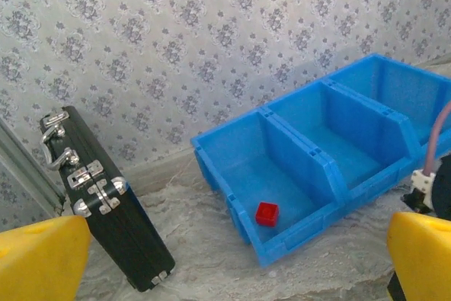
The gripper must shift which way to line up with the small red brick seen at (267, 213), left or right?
Right.
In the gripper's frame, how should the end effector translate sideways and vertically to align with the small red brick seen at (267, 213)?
2.1 inches to the right, then 11.2 inches down.
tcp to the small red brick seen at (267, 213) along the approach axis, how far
About 12.2 inches.
